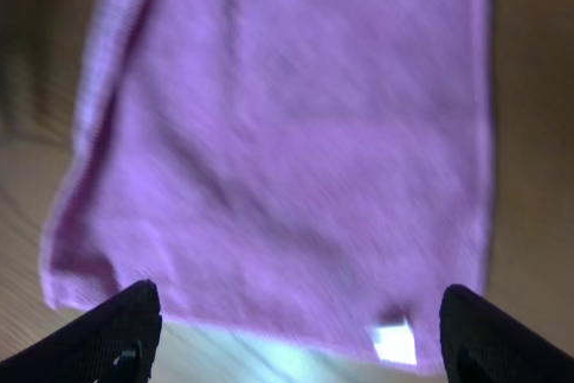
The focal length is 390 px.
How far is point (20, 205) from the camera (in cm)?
30.9
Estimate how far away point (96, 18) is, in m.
0.283
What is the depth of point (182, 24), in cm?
25.9
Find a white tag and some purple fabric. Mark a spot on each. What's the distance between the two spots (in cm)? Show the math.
White tag: pixel (393, 336), depth ≈ 21.6 cm
Purple fabric: pixel (278, 187), depth ≈ 23.8 cm
Offset across the image ≈ 10.6 cm
Depth offset = 23.8 − 21.6 = 2.2 cm
Distance = √(offset across the image² + depth offset²) = √(10.6² + 2.2²) = 10.8 cm
